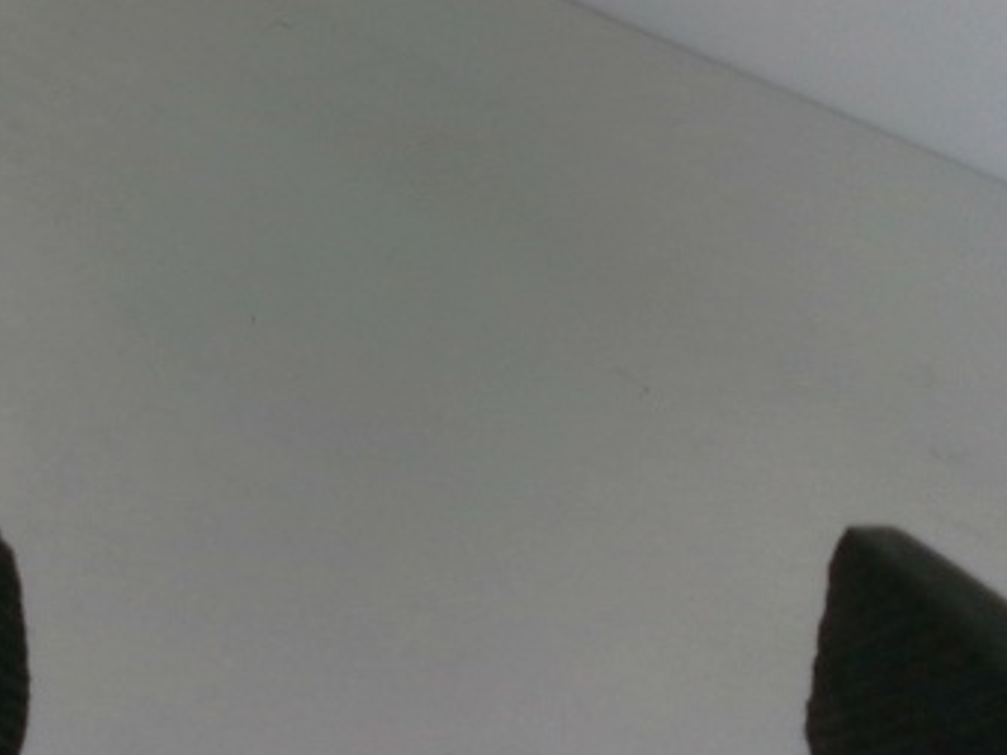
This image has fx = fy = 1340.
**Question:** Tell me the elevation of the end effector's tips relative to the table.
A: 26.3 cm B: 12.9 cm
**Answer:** A

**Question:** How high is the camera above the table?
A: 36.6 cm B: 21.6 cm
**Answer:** A

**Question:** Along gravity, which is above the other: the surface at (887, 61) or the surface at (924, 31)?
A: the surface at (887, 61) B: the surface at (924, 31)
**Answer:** B

